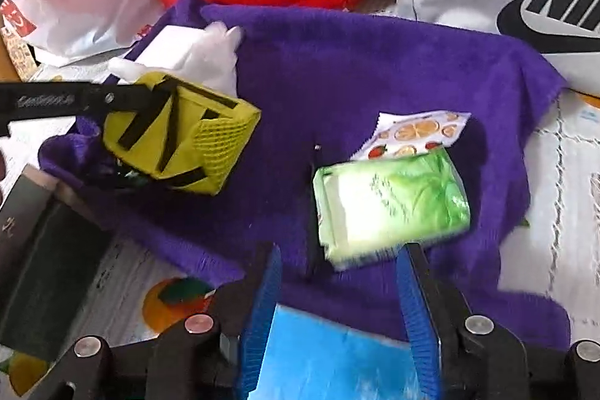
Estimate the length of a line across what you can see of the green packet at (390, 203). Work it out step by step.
Real size ~ 7.6 cm
Endpoints: (318, 223), (461, 184)
Size in pixels = sqrt((461 - 318)**2 + (223 - 184)**2) = 148 px
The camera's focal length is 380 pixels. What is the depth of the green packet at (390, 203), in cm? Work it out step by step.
Distance from the camera = focal length * real size / size in pixels = 380 * 7.6 / 148 = 19.5 cm
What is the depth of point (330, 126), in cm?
25.9
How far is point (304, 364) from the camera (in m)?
0.122
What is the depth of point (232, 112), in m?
0.223
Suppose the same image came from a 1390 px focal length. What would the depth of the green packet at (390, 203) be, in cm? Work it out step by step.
Distance from the camera = focal length * real size / size in pixels = 1390 * 7.6 / 148 = 71.4 cm
